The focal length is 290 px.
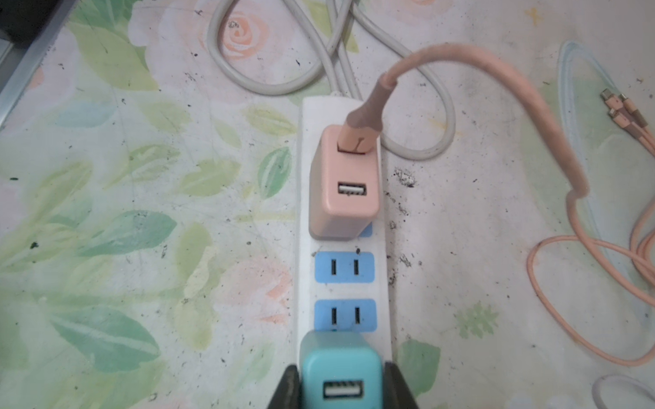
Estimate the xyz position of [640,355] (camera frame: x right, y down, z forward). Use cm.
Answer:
(24.5, 11.0, 21.2)

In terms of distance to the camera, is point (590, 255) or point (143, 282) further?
point (590, 255)

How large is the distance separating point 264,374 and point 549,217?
243mm

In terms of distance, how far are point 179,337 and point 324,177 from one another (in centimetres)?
11.8

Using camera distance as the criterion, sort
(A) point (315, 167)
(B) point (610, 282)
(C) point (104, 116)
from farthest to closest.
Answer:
(B) point (610, 282), (C) point (104, 116), (A) point (315, 167)

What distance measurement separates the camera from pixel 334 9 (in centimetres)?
24.3

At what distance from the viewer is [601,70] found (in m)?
0.299

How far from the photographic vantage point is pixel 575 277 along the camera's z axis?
0.220 meters

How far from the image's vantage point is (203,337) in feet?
0.538

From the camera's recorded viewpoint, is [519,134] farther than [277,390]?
Yes

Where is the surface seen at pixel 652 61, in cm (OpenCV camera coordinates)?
(37.4, -15.4, 32.2)

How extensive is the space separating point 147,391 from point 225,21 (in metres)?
0.231

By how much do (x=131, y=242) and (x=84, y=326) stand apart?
0.146 feet

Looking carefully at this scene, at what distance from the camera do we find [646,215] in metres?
0.249

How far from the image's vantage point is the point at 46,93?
0.188 meters

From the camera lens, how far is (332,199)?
12.1 centimetres

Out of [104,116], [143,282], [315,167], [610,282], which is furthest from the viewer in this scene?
[610,282]

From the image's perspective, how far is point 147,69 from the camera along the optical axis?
20.4 centimetres

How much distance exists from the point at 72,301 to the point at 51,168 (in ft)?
0.241

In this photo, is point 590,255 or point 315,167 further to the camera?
point 590,255

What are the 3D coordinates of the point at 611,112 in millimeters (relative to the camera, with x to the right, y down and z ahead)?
(283, -86, 279)

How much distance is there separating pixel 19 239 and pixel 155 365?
9.6 centimetres

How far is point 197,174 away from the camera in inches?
7.47
